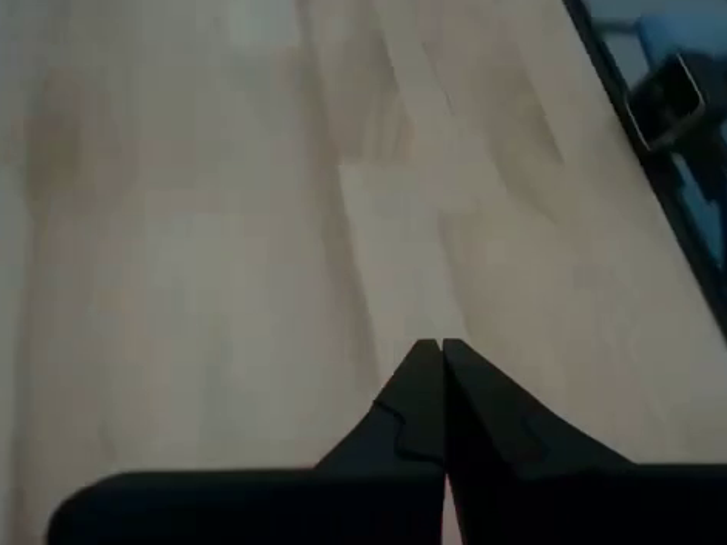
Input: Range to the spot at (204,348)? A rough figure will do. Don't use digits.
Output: Twenty-one centimetres
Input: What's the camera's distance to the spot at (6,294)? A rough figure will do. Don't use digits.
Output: Twenty centimetres
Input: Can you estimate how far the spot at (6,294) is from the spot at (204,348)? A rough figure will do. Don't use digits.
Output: Eight centimetres
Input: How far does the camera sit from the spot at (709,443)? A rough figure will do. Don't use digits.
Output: Twenty-three centimetres
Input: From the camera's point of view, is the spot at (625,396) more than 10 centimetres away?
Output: Yes
